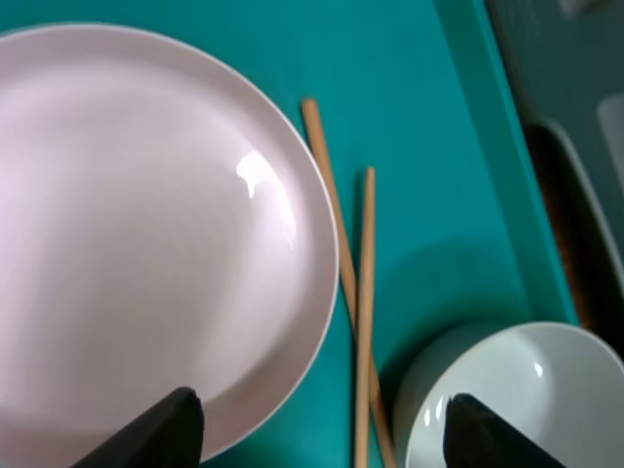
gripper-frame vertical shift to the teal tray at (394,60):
Up 5.9 centimeters.
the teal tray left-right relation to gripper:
Right.
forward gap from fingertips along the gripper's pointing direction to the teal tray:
16.5 centimeters.
